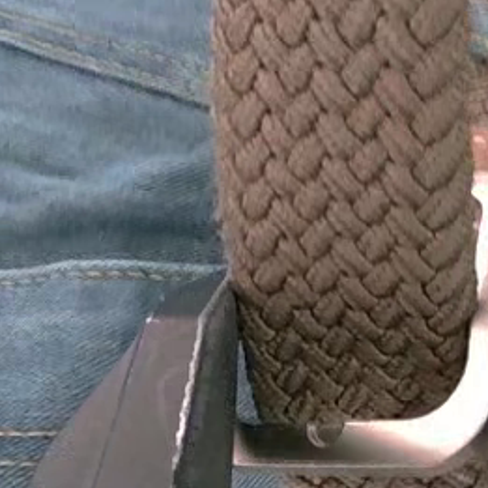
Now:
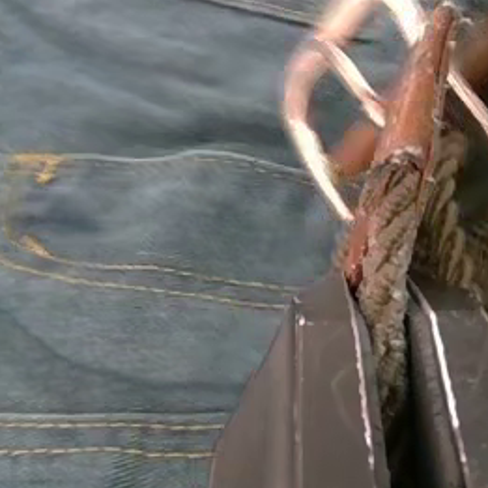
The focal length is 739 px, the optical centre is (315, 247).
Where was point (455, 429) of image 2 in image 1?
on the gripper
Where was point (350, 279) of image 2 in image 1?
on the gripper
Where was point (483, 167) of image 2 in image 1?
moved
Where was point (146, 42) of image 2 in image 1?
out of view
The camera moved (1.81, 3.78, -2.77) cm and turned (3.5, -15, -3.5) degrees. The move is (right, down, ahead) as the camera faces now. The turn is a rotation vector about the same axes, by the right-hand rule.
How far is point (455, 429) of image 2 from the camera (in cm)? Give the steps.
Match in image 1: it moves with the camera, so can't triangulate
Depth: about 6.6 cm
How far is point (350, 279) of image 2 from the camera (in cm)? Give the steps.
Match in image 1: it moves with the camera, so can't triangulate
Depth: about 8.4 cm
